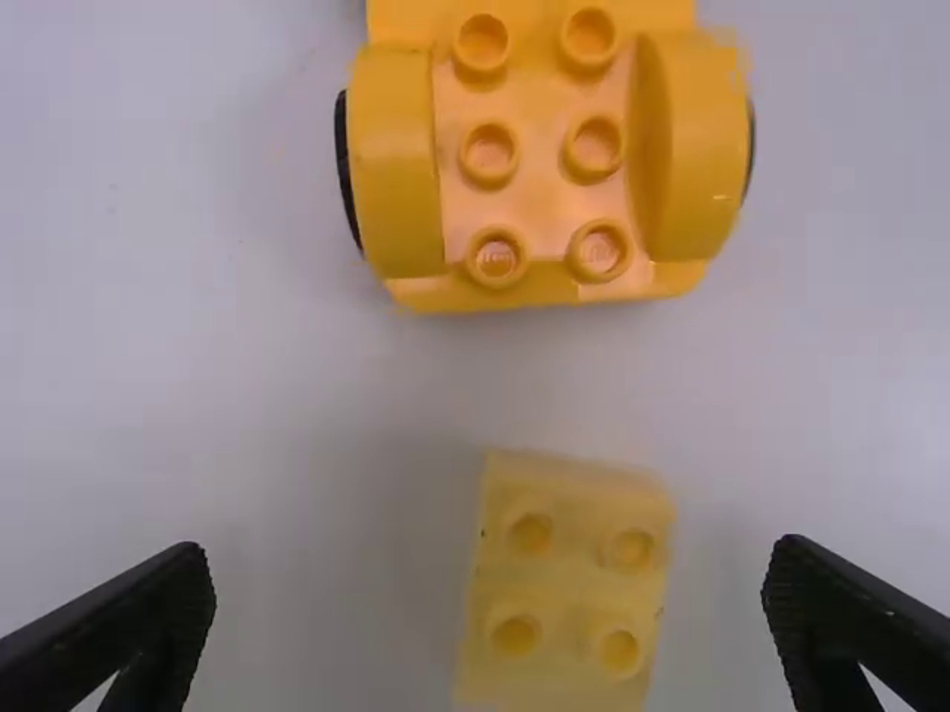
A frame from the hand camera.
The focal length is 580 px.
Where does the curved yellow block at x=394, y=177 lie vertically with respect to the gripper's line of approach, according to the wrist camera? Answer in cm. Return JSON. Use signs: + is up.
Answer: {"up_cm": 6.1}
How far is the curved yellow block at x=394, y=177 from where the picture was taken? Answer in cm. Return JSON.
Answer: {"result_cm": 7.8}
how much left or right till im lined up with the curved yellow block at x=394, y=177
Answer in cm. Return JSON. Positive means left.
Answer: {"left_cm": 1.3}
